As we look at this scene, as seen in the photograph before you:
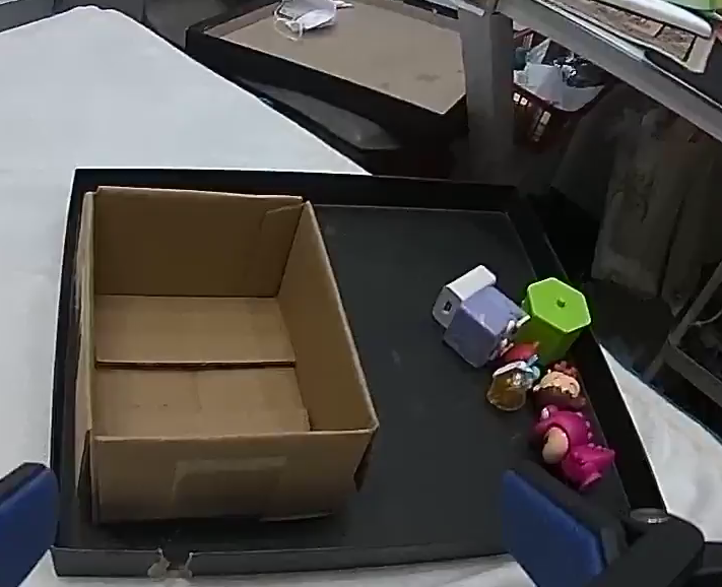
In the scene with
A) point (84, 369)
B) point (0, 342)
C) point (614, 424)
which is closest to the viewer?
point (84, 369)

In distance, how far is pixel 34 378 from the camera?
0.455m

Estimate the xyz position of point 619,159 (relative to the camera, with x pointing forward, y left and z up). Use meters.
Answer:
(0.890, -0.323, 0.163)

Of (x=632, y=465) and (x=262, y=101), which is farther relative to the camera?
(x=262, y=101)

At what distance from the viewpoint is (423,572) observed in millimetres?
419

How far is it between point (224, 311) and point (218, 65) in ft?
1.422

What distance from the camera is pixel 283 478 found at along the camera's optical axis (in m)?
0.383

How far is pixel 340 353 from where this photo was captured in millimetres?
430

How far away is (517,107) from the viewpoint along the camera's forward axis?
82.7 centimetres

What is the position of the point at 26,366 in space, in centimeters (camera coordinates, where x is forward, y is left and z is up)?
(46.0, 21.8, -4.8)

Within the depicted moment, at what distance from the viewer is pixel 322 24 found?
973mm

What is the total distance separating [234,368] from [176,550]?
145 millimetres

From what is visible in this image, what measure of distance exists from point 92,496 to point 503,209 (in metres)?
0.463

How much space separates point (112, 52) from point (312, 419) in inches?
20.83

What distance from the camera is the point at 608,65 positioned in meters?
0.566

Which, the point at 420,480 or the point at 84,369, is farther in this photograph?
the point at 420,480

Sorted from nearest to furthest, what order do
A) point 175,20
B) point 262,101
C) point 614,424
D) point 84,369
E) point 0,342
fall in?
point 84,369 → point 0,342 → point 614,424 → point 262,101 → point 175,20

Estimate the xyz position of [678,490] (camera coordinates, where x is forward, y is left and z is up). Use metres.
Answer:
(0.511, -0.237, -0.143)

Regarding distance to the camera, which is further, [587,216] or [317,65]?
[587,216]

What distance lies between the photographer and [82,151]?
0.639 meters

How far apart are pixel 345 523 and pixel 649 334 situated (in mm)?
820

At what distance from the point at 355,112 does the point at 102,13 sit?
0.342 meters

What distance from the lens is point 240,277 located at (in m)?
0.526
